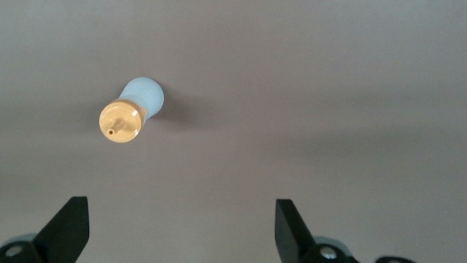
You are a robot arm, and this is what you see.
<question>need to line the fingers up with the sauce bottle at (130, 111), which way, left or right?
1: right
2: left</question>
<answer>2</answer>
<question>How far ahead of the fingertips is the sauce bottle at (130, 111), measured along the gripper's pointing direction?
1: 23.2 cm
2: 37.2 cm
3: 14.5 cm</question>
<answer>1</answer>
